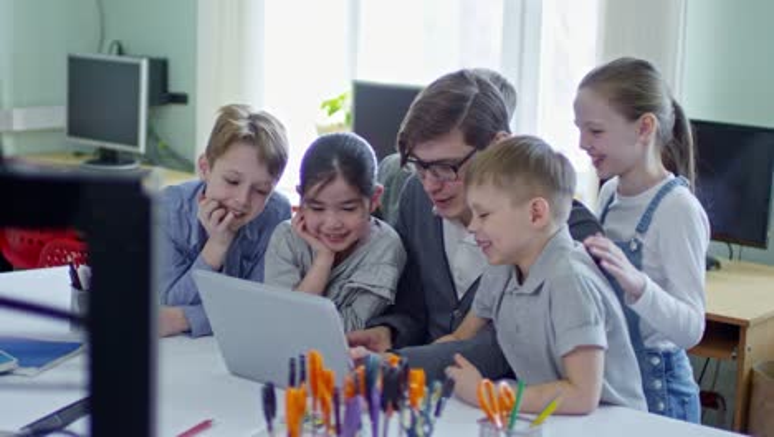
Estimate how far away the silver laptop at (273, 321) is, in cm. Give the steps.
Edges: (194, 273), (349, 370)
Real span across the view ≈ 26.6 cm
Apparent span = √((349 − 194)² + (370 − 273)²) = 183 px
Focal length ≈ 1140 px
Depth = focal length × real span / apparent span = 1140 × 26.6 / 183 = 165.7 cm
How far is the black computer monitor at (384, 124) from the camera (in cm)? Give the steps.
Edges: (379, 82), (379, 160)
Real span across the view ≈ 26.0 cm
Apparent span = 160 − 82 = 78 px
Depth = focal length × real span / apparent span = 1140 × 26.0 / 78 = 380.0 cm
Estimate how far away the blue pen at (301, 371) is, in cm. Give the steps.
Edges: (302, 354), (302, 383)
Real span across the view ≈ 3.4 cm
Apparent span = 383 − 354 = 29 px
Depth = focal length × real span / apparent span = 1140 × 3.4 / 29 = 133.7 cm
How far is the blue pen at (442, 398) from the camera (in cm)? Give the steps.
Edges: (442, 374), (440, 415)
Real span across the view ≈ 4.6 cm
Apparent span = √((442 − 440)² + (415 − 374)²) = 41 px
Depth = focal length × real span / apparent span = 1140 × 4.6 / 41 = 127.9 cm
